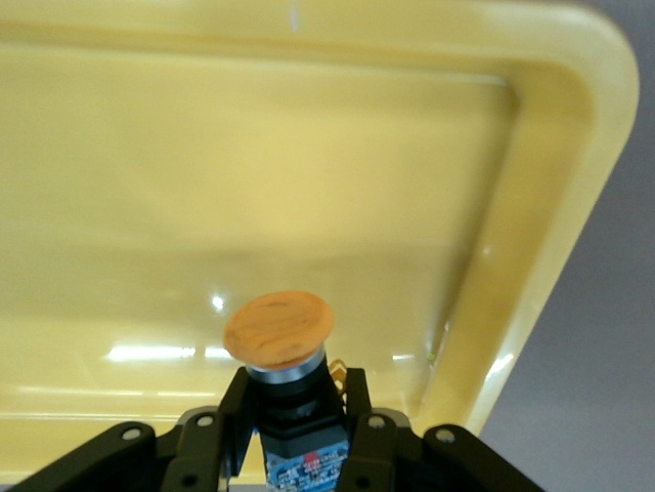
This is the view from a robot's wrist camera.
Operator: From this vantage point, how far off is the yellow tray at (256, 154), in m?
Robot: 0.154 m
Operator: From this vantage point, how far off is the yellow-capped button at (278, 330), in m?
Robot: 0.145 m
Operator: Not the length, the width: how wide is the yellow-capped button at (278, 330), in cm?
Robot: 4.1 cm
